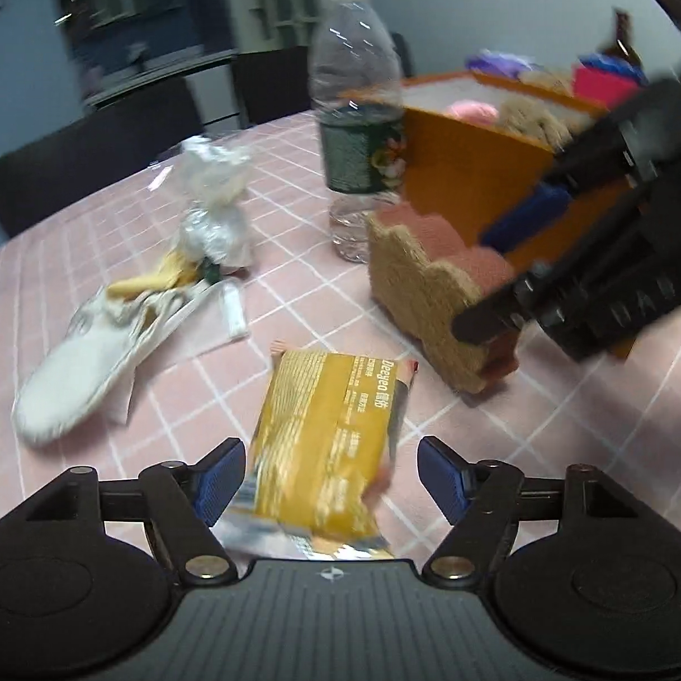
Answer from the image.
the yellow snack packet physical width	0.07 metres
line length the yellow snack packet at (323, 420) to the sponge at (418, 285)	0.08 metres
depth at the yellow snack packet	0.19 metres
